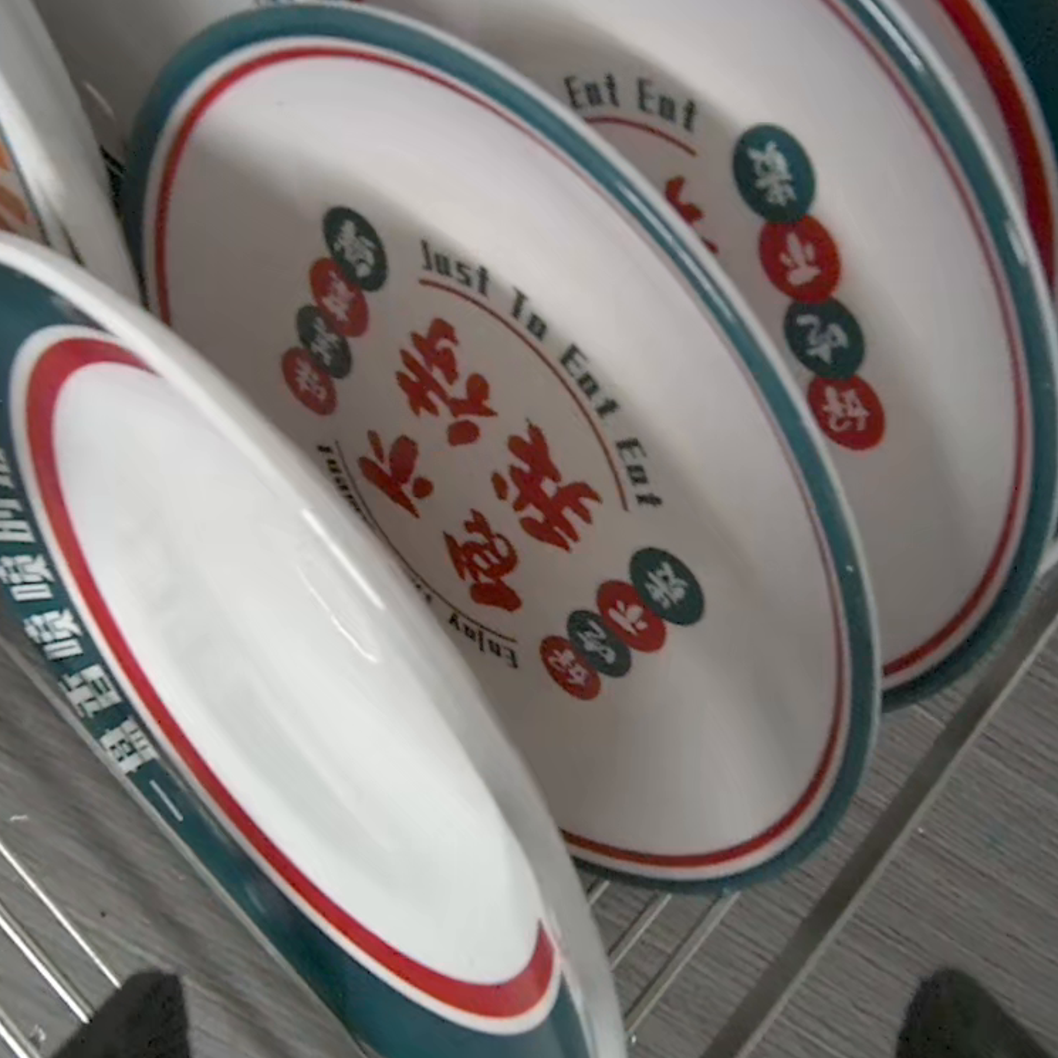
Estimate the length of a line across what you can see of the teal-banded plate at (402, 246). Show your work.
Actual size ≈ 17.2 cm
Edge pixels: (231, 20), (842, 811)
Apparent size = √((842 - 231)² + (811 - 20)²) = 1000 px
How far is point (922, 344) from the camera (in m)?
0.170
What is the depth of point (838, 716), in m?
0.165
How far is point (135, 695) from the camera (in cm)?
24.7
